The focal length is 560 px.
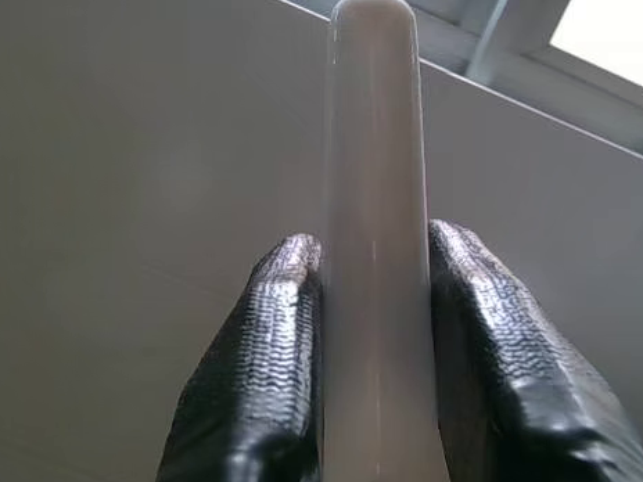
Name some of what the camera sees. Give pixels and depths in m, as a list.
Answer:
- white ceramic spoon (374, 234): 0.091 m

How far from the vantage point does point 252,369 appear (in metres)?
0.06

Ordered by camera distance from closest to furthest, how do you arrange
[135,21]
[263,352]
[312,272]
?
1. [263,352]
2. [312,272]
3. [135,21]

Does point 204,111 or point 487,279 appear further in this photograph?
point 204,111

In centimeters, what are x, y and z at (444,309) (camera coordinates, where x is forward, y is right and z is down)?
(8.3, 1.8, 1.0)

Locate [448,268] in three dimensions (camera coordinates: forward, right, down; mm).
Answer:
(86, 19, 4)

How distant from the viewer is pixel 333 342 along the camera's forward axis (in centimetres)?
8.7

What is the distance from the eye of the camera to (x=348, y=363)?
8.5 centimetres

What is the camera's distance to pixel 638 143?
492 millimetres

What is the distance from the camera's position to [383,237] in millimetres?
90

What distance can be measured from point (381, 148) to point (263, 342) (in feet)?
0.15

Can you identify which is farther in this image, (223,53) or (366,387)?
(223,53)

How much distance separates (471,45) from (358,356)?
0.43m

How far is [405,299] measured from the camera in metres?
0.09

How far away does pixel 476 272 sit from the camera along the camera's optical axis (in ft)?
0.27

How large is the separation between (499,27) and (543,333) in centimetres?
44.8

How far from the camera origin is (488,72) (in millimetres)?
470

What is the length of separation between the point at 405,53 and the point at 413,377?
0.197ft
